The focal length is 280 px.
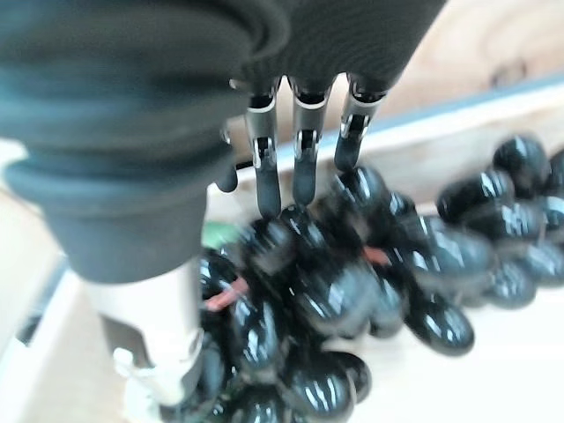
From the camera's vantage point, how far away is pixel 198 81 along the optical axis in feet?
0.15

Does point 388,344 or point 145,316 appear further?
point 388,344

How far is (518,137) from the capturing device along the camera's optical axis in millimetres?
120

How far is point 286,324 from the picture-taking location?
0.327 feet

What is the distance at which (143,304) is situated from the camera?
0.212 feet

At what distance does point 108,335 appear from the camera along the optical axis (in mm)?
70

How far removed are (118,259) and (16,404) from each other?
0.11 m

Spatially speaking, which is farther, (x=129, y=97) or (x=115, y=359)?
(x=115, y=359)

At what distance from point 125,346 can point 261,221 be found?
2.62 inches

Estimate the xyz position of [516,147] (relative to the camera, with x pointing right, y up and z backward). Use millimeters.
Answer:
(106, 33, -119)

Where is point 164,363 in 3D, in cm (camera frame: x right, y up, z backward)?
(-2.8, -3.7, -7.5)

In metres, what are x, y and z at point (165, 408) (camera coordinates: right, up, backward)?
(-0.031, -0.056, -0.085)

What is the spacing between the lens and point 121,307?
0.06 meters

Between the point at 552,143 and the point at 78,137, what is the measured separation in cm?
18.5

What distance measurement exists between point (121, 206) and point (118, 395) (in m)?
0.15

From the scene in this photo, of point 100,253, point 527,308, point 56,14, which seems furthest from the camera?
point 527,308

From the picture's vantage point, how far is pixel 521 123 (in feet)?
0.41

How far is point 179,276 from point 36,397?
0.11m

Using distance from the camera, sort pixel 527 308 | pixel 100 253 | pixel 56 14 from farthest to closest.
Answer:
pixel 527 308, pixel 100 253, pixel 56 14

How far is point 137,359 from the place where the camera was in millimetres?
72

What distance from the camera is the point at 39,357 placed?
0.406ft

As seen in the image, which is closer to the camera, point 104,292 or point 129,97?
point 129,97

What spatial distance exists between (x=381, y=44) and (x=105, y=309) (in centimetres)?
8.5
